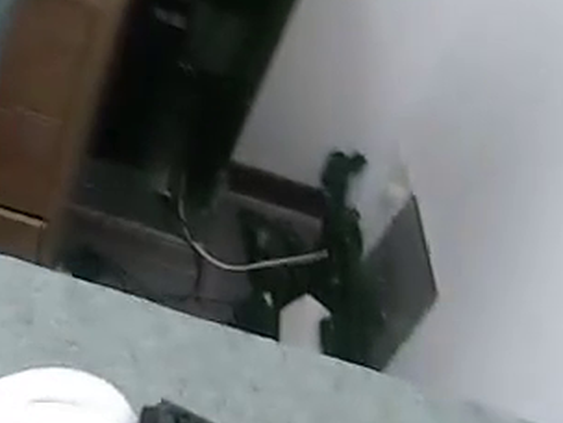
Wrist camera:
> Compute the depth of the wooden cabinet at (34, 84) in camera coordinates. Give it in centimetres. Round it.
122
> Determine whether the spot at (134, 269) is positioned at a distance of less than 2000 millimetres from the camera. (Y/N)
Y
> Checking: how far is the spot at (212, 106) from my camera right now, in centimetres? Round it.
153
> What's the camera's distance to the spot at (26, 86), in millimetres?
1220
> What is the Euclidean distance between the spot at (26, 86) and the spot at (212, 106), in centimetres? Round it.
40
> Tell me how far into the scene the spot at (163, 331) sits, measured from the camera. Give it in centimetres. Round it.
51
